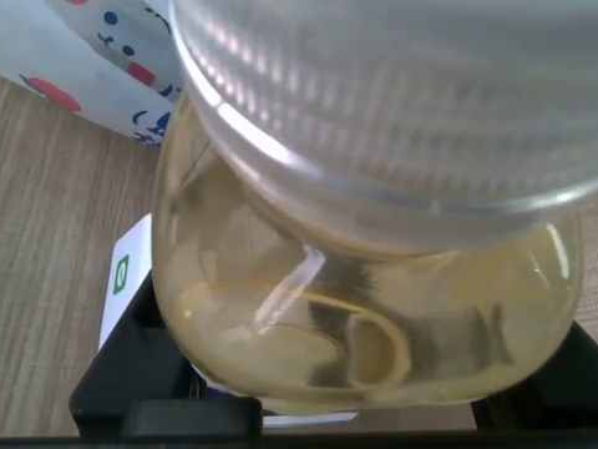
**distance from camera to pixel (42, 283)? Report lengths in cm. Roughly is fine. Format: JSON**
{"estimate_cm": 18}

**Which is closer to the camera if you compare pixel (89, 317) and pixel (117, 185)? Format: JSON**
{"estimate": "pixel (89, 317)"}

**Which one's further back, pixel (62, 65) or pixel (23, 270)? Format: JSON**
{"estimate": "pixel (62, 65)"}

**Is pixel (14, 160) in excess of 40 cm from the lens? Format: JSON**
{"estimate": false}

